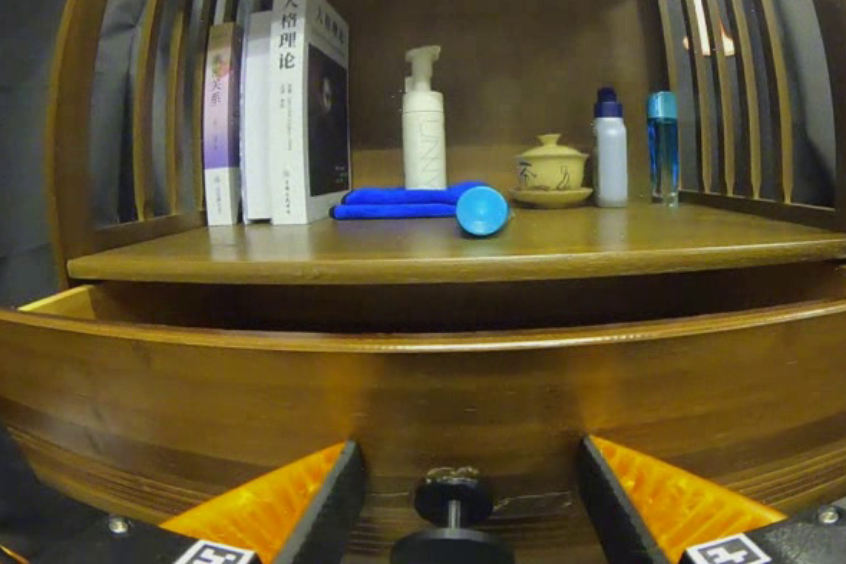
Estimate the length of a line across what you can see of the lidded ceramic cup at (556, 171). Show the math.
True size ~ 7.3 cm
Edge pixels: (515, 171), (587, 171)
Size in the image = 587 - 515 = 72 px
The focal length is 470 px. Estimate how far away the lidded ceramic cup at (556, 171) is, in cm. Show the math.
Depth = focal length * true size / size in the image = 470 * 7.3 / 72 = 47.7 cm
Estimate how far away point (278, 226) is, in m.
0.402
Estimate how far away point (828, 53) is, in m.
0.228
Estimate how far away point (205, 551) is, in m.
0.064
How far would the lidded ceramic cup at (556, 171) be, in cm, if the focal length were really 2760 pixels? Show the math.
Depth = focal length * true size / size in the image = 2760 * 7.3 / 72 = 279.8 cm
